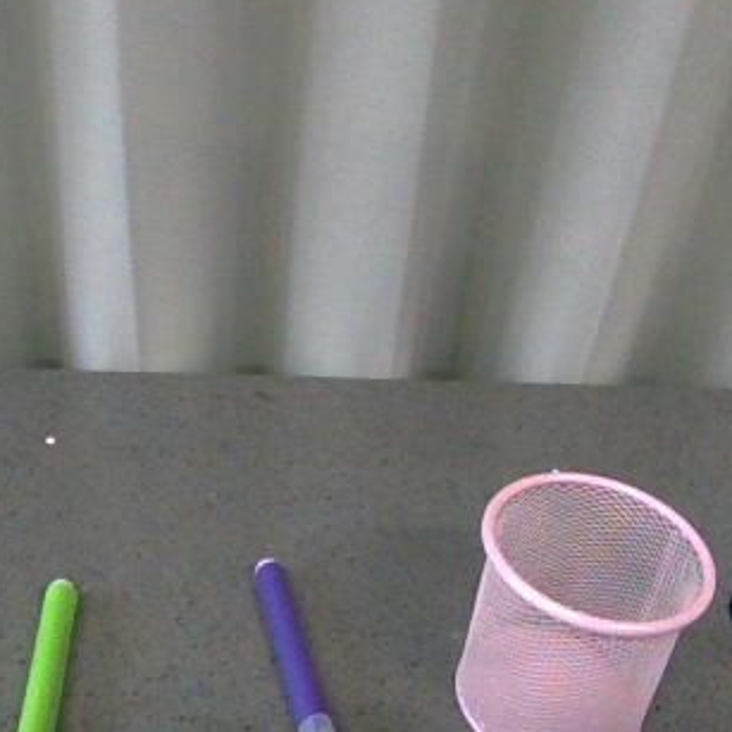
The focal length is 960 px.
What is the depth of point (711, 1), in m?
0.528
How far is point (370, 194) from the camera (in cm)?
59.0
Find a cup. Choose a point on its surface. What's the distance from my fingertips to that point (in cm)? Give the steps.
Where the fingertips would meet: at (338, 567), depth ≈ 10.2 cm
Cup: at (580, 621), depth ≈ 34.2 cm
Forward = object depth − fingertip depth = 34.2 − 10.2 = 24.0 cm
Right of the fingertips ≈ 10.9 cm
Down from the fingertips ≈ 7.0 cm
Total distance = √(forward² + right² + down²) = √(24.0² + 10.9² + 7.0²) = 27.3 cm
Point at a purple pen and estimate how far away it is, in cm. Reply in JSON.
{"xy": [301, 678], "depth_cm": 42.1}
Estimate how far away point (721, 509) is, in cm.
55.8
